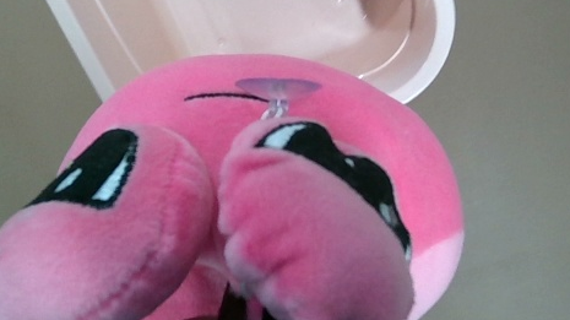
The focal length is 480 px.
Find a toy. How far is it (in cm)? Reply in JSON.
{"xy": [269, 189], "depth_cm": 10.6}
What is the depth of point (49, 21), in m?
0.43
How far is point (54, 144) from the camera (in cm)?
47.8
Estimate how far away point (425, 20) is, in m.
0.31
